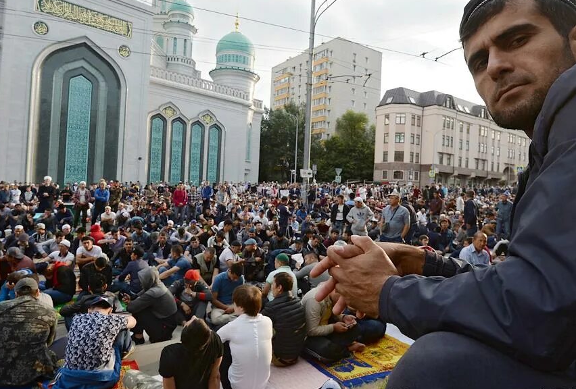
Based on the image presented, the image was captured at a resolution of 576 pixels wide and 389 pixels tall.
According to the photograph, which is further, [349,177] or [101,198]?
[349,177]

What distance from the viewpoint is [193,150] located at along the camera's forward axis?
3330 cm

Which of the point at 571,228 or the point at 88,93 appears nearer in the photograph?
the point at 571,228

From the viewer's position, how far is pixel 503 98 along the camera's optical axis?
1336 millimetres

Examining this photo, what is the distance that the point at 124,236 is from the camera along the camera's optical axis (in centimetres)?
1180

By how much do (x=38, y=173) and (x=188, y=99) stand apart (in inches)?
482

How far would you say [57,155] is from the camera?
85.7 feet

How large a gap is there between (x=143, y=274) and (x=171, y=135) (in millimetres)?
26920

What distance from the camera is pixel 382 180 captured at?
51.0 m

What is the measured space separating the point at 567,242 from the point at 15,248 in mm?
9579

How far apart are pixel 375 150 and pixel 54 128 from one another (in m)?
38.4

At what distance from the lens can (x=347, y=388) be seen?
485cm

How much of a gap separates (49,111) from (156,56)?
42.3 ft

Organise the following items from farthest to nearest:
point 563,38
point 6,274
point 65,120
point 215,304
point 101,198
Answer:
1. point 65,120
2. point 101,198
3. point 6,274
4. point 215,304
5. point 563,38

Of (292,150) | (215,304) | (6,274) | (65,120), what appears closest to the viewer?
(215,304)

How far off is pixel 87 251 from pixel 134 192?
13184 mm

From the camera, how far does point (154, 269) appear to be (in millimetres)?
6662

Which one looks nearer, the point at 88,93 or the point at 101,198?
the point at 101,198

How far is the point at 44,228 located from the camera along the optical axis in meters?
12.4

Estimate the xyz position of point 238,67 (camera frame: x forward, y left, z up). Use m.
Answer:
(40.92, 4.96, 12.73)

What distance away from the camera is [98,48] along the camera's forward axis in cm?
2704

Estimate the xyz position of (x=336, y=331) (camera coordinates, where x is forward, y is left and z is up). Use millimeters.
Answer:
(5719, -682, -1927)

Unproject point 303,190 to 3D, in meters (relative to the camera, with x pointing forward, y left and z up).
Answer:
(17.91, -0.68, 0.17)
